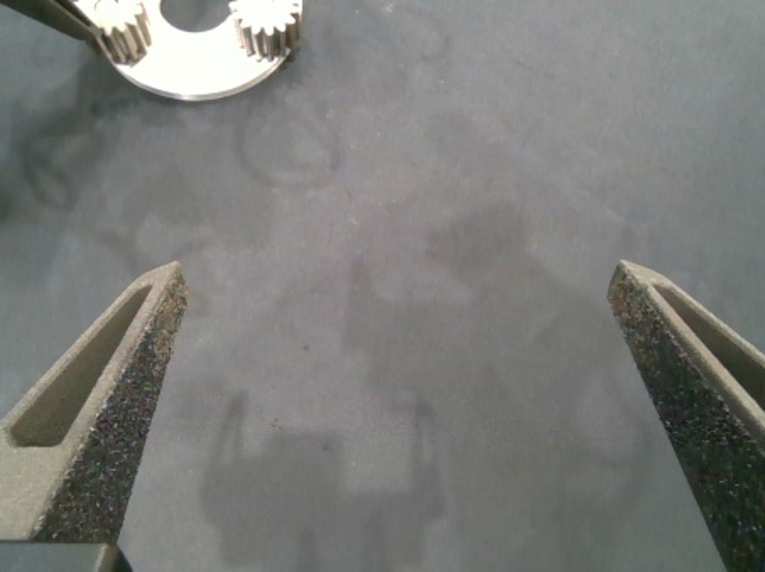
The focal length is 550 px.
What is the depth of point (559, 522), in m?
0.305
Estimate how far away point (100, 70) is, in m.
0.351
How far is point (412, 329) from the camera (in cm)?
32.5
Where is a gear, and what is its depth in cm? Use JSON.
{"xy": [277, 39], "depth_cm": 34.0}
